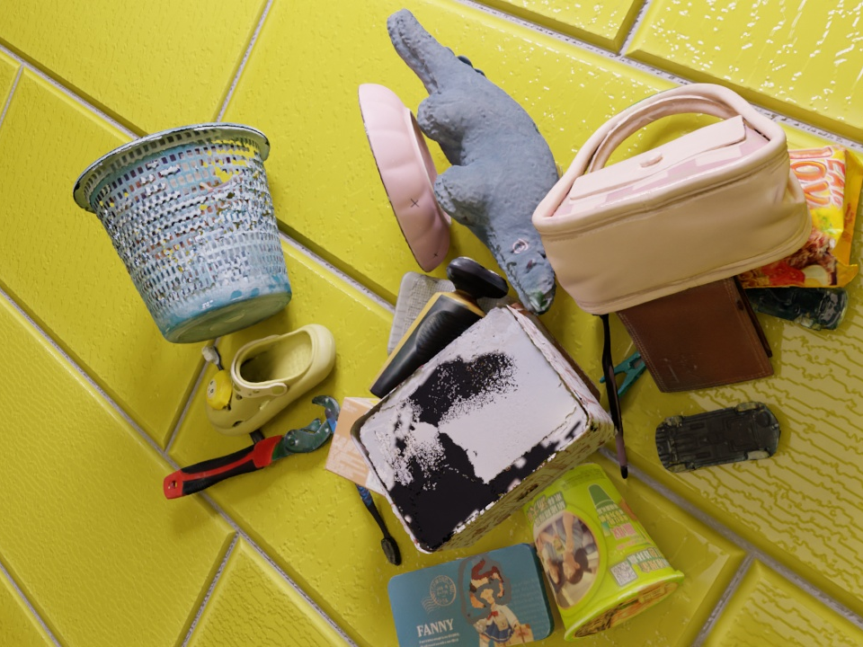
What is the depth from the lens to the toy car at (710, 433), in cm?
69.7
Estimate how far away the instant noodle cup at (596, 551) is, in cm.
71.2
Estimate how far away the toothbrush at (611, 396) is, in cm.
72.3
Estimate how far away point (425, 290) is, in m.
0.763
